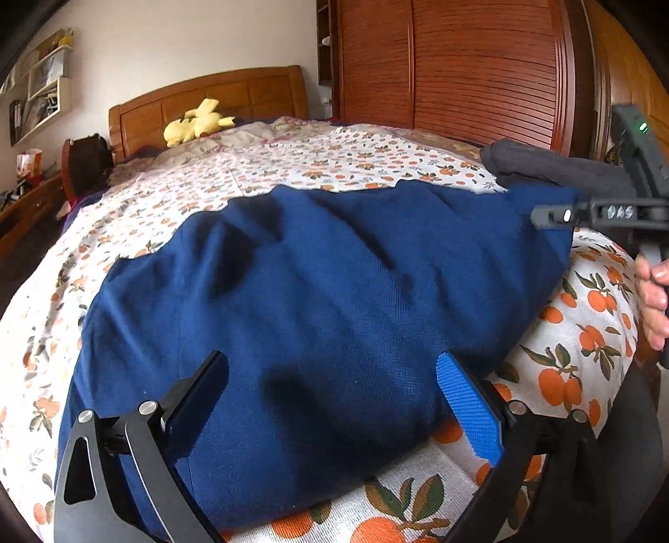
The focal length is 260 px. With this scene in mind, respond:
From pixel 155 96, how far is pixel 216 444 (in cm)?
207.0

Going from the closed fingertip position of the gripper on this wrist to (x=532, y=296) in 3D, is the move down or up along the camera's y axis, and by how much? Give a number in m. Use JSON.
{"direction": "up", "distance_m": 0.024}

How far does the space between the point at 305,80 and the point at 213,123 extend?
905mm

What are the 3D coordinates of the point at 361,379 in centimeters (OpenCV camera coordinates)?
(1.4, 4.8, 11.9)

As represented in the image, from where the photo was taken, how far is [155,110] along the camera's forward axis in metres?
1.153

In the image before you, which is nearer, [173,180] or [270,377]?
[270,377]

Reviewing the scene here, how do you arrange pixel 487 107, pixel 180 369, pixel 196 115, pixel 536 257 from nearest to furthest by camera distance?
pixel 180 369 → pixel 536 257 → pixel 487 107 → pixel 196 115

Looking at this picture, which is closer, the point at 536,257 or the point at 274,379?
the point at 274,379

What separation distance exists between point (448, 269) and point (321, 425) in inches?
4.83

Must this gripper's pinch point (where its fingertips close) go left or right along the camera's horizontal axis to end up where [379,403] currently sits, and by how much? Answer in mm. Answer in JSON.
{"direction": "right", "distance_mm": 21}

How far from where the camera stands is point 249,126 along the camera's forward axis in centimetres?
130.8

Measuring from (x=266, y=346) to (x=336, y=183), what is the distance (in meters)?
0.412

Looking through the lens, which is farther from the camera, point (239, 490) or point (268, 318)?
point (268, 318)

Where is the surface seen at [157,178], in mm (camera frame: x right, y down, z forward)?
(-653, -382, 737)

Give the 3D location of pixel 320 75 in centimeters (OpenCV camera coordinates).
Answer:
(-10.8, -169.0, 161.7)

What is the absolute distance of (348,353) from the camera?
0.427ft

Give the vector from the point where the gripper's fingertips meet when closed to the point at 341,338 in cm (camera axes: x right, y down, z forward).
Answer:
(0.5, -0.3, 0.8)

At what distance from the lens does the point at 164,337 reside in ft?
0.531

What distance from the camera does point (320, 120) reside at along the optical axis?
1.534 meters

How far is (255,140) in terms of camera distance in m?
1.209

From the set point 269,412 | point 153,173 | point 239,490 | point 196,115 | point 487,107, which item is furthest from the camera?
point 196,115

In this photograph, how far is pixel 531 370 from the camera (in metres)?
0.127

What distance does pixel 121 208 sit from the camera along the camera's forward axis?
19.60 inches

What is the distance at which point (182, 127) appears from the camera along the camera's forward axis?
3.909 ft

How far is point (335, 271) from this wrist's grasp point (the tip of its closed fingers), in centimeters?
6.6

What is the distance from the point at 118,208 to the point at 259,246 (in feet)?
1.889

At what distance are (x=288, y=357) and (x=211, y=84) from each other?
6.591 ft
